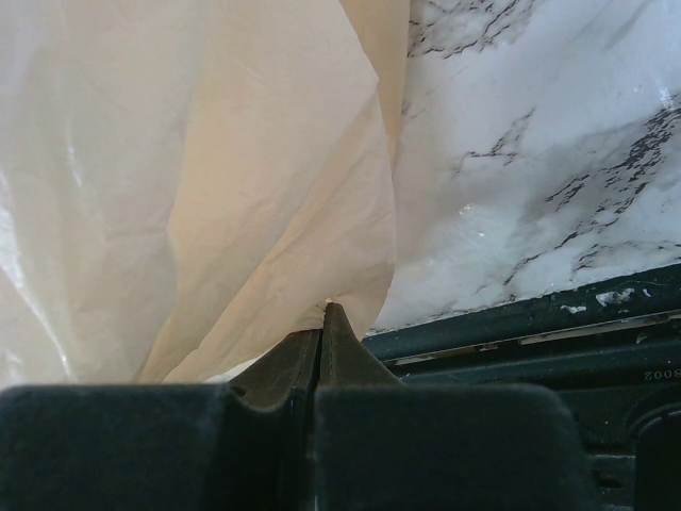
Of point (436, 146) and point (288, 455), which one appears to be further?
point (436, 146)

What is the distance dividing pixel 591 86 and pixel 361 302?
0.328 feet

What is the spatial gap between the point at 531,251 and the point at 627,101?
5.8cm

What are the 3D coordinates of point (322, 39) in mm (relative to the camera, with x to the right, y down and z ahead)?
(-6, -67, 128)

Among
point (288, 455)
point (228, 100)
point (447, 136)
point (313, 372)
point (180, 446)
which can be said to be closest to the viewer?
point (180, 446)

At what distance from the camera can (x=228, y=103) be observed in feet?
0.404

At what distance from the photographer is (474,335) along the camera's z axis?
21.6 cm

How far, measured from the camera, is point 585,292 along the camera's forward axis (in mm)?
172

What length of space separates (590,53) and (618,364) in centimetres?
11.7

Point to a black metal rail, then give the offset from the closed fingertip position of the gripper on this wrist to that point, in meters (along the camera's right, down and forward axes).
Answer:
(532,330), offset (0.095, 0.015, 0.046)

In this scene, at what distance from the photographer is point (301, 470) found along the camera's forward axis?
0.208 ft

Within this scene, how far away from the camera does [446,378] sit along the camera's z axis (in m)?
0.221

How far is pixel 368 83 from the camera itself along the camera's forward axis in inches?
5.25

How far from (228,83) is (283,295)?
6.5cm

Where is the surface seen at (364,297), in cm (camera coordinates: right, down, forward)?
(0.8, 1.5, 15.7)

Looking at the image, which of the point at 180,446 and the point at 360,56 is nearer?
the point at 180,446

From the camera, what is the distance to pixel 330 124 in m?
0.131

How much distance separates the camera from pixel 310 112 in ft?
0.424
